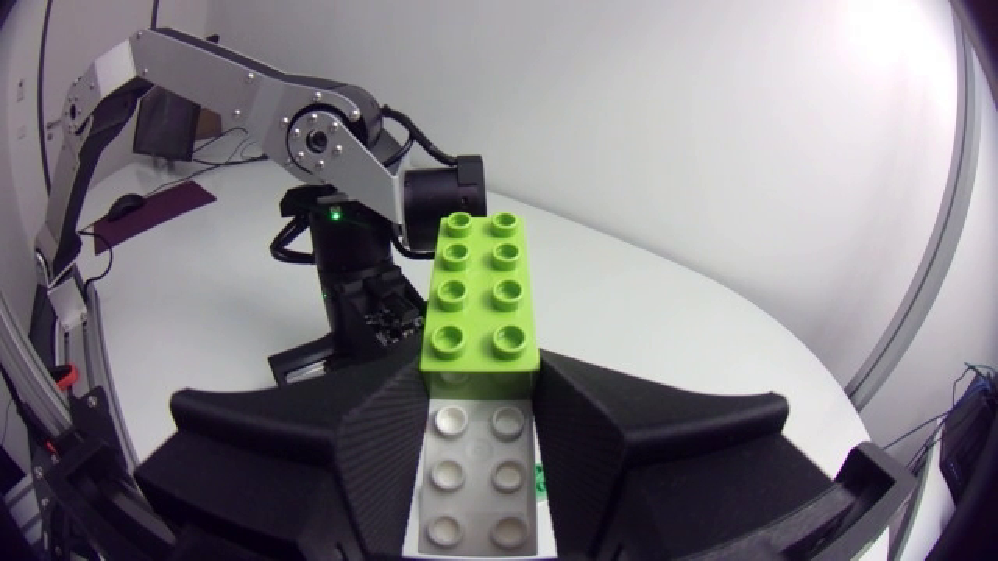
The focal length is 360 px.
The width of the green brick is 3 cm.
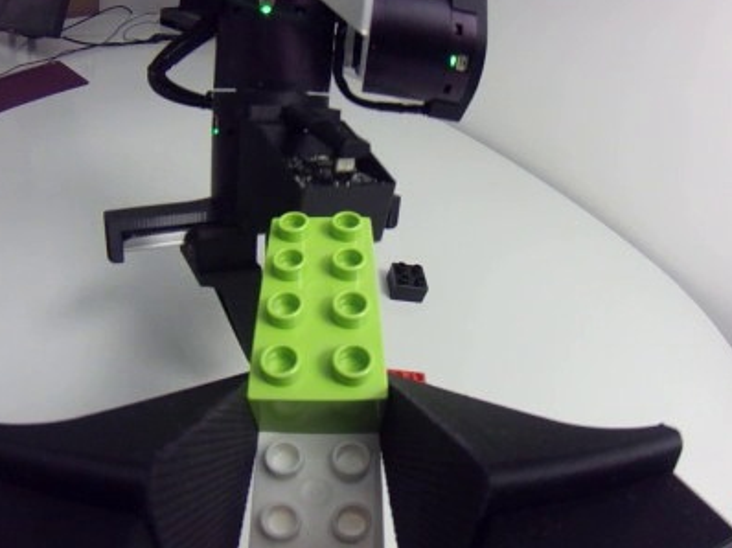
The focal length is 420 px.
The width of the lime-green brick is 3 cm.
